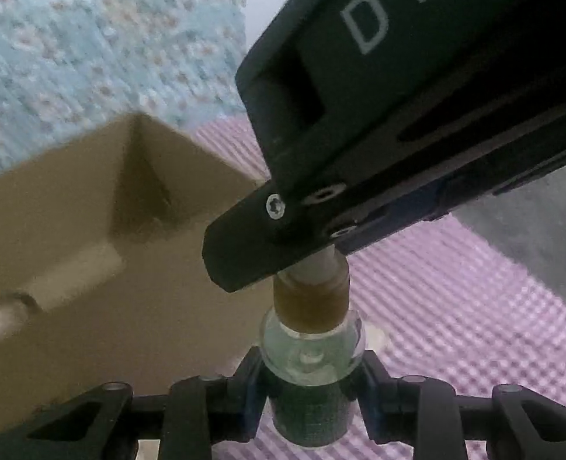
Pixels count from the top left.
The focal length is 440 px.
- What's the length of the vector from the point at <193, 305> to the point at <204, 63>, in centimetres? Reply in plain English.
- The estimated distance from the point at <204, 63> to the point at <193, 305> is 83.8 cm.
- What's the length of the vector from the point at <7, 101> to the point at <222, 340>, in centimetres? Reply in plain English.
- The estimated distance from the point at <222, 340> to the point at <7, 101> is 80.3 cm.
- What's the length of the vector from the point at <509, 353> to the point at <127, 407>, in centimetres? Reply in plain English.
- The estimated distance from the point at <127, 407> to the point at <509, 353> is 25.9 cm.
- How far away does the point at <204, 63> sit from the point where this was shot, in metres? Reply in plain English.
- The camera sees the point at <204, 63> at a depth of 0.947 m.
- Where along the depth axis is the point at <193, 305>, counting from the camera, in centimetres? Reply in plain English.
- The depth of the point at <193, 305> is 23.6 cm.
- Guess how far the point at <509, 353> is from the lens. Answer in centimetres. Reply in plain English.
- From where the picture was taken, the point at <509, 353> is about 26.1 cm away.
